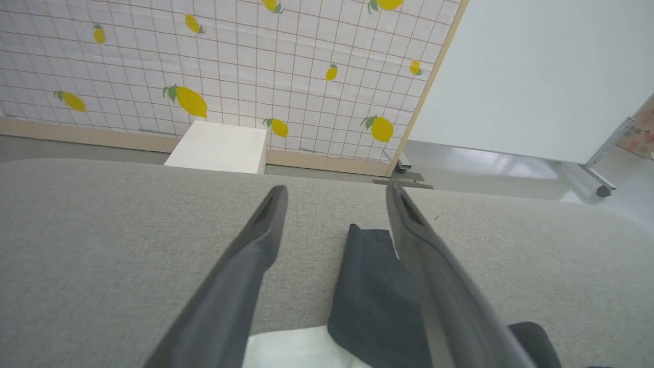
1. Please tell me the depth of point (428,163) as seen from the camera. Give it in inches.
41.2 inches.
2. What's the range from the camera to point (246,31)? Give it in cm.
59.9 centimeters.
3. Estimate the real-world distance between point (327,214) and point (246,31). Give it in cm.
53.7 centimeters.
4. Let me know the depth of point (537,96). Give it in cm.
94.0 centimeters.
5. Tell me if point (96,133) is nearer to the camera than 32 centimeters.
No.
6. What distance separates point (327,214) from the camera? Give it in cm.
28.3 centimeters.
